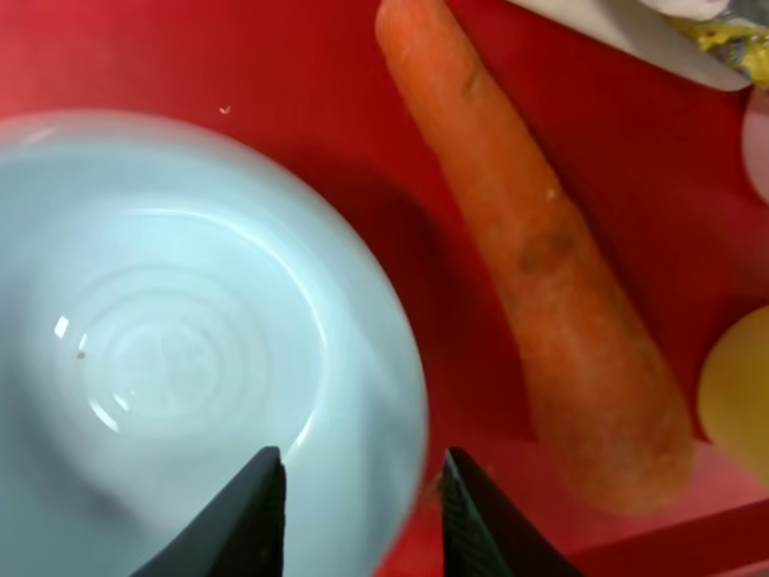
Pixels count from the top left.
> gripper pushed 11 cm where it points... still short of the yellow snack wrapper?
nope
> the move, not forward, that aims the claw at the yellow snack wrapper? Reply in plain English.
Move 8.5 cm to the right and 7.2 cm up to align with the yellow snack wrapper.
